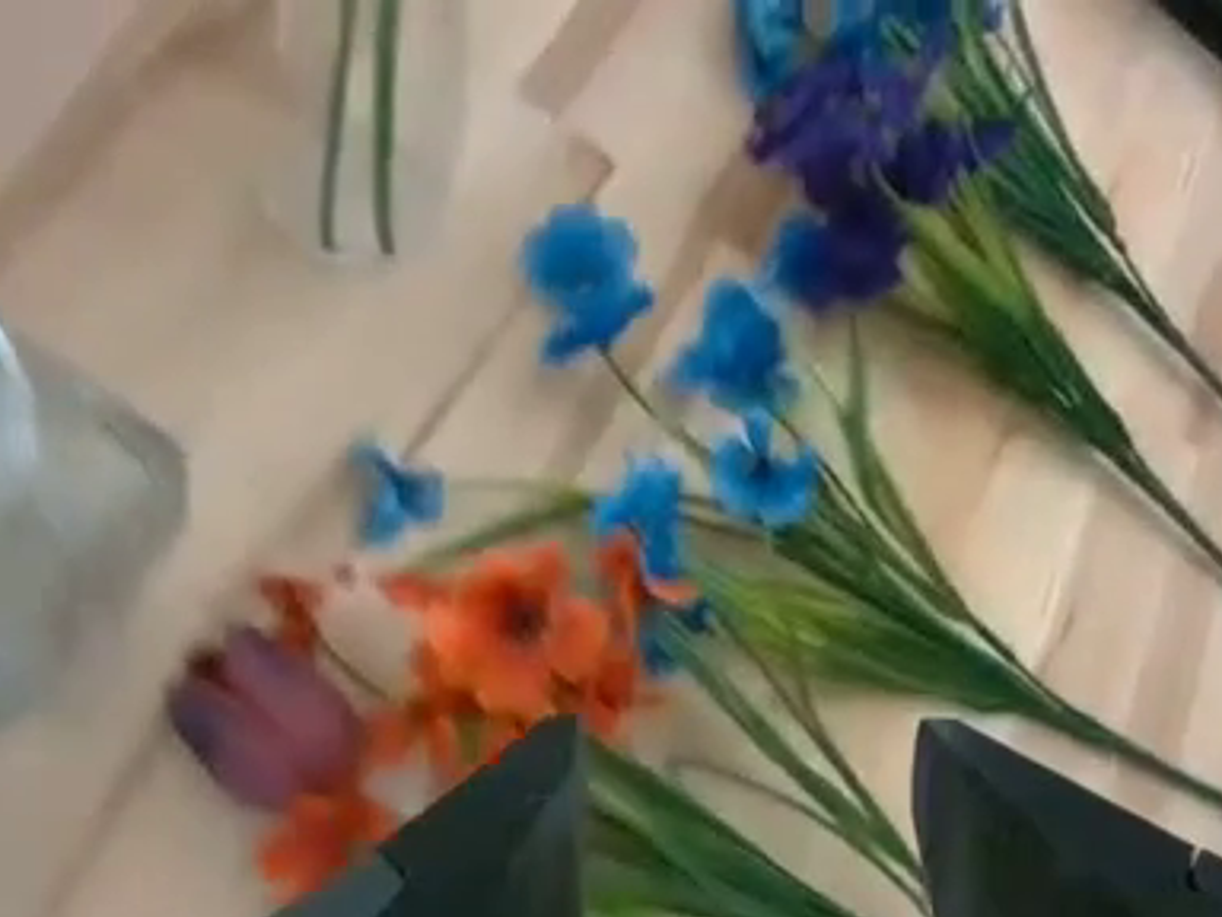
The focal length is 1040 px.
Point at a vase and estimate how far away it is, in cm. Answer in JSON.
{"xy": [373, 52], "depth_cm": 33.2}
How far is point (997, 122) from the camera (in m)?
0.391
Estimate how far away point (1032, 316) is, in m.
0.384
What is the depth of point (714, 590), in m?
0.316
